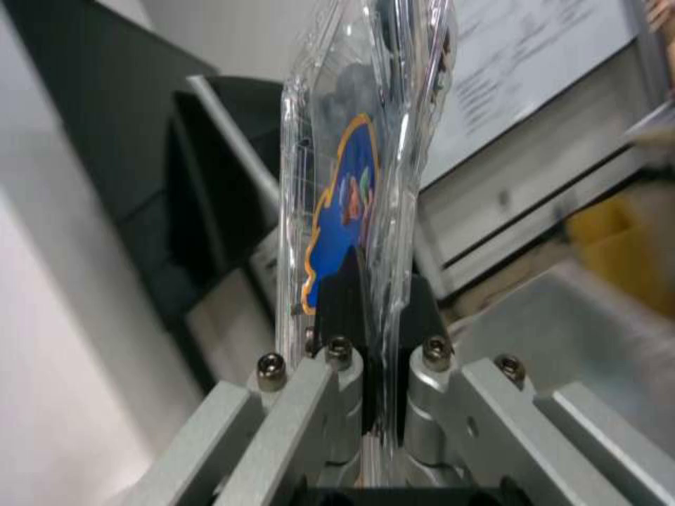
depth to the spot at pixel (129, 449)	0.74 metres.
depth to the spot at pixel (145, 262)	0.69 metres.
depth to the spot at pixel (470, 95)	2.07 metres.
depth to the spot at pixel (126, 320)	0.78 metres.
depth to the spot at pixel (507, 121)	2.10 metres.
depth to the spot at pixel (514, 115)	2.09 metres.
the spot at pixel (120, 384) depth value	0.72 metres.
